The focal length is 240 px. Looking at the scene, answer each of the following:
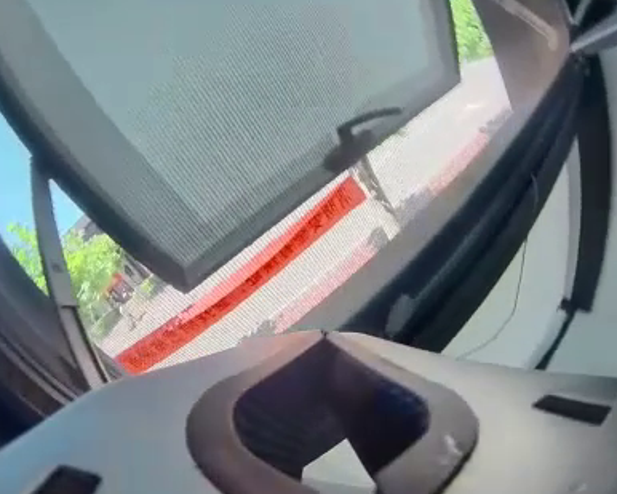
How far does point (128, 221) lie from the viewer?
1.073 ft

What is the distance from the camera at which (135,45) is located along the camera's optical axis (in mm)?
211

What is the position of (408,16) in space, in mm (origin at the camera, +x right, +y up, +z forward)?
(208, 482, 345)

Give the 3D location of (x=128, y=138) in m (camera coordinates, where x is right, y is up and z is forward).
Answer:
(-0.255, 0.142, 0.274)

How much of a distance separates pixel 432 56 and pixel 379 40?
0.183m

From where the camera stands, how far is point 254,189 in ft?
1.368

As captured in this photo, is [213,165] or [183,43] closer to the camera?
[183,43]

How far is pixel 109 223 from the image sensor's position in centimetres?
30.1

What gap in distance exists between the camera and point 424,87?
0.466 m

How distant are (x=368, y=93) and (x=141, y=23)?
410mm

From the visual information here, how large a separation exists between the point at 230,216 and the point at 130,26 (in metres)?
0.330

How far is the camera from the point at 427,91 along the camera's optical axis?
1.531 ft

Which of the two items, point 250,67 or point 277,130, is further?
point 277,130

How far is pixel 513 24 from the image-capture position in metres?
0.272

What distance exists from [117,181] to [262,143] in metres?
0.234

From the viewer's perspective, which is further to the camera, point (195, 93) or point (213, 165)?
point (213, 165)

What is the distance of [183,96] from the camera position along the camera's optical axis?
0.922 ft

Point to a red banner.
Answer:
(248,282)
